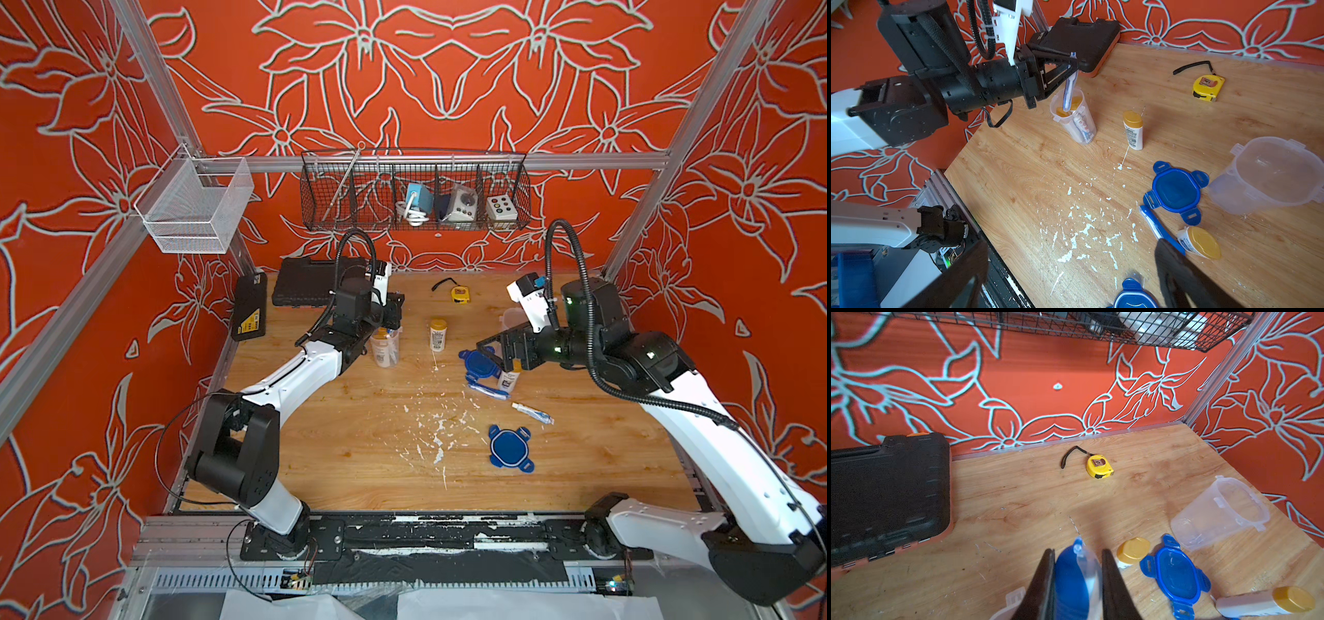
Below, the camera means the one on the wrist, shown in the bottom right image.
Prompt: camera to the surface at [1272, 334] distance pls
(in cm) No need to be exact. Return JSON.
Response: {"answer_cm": 48}

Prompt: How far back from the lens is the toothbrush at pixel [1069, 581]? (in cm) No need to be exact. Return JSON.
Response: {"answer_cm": 7}

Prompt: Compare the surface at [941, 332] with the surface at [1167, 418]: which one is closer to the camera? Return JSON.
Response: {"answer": "surface at [941, 332]"}

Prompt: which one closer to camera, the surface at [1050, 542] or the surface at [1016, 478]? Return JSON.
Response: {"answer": "surface at [1050, 542]"}

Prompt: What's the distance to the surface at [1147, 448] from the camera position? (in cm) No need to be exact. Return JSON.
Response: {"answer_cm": 53}

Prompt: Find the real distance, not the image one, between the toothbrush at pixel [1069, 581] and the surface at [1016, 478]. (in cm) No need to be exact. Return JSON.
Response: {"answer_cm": 33}

